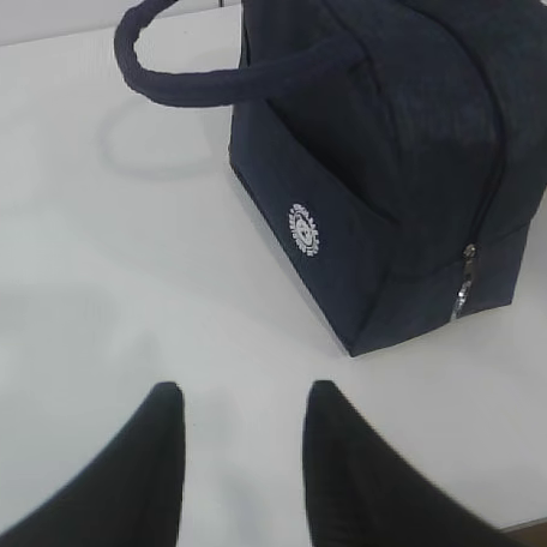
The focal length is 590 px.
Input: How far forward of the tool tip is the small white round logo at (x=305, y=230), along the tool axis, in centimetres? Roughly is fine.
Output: Roughly 27 centimetres ahead of the tips.
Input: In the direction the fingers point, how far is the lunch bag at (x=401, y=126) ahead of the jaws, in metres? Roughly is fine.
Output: Roughly 0.17 metres ahead of the tips.
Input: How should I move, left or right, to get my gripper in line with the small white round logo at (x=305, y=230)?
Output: From what I can see, right.
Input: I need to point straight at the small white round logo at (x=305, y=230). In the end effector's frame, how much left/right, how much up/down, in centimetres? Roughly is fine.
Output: It's 4 centimetres to the right and 4 centimetres down.
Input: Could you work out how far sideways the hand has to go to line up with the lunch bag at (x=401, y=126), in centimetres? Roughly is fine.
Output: My estimate is 7 centimetres to the right.
